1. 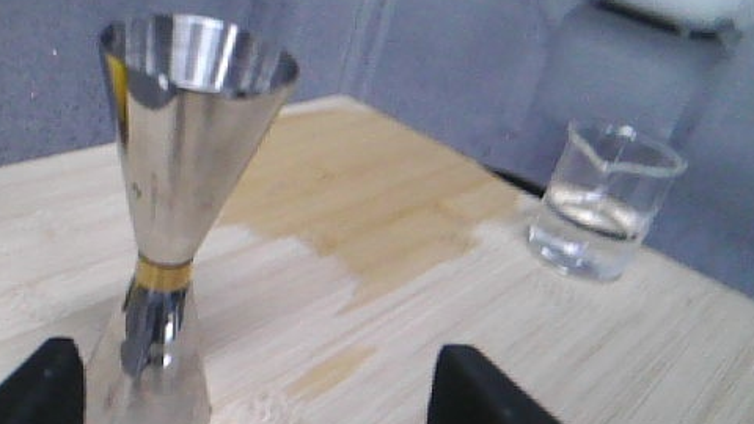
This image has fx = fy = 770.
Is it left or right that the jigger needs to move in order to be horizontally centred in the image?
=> Right.
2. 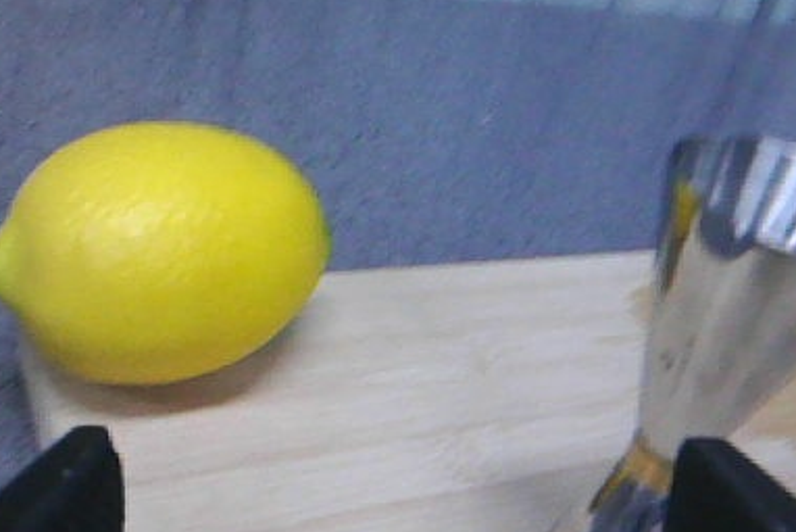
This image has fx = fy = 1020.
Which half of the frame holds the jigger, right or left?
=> Right.
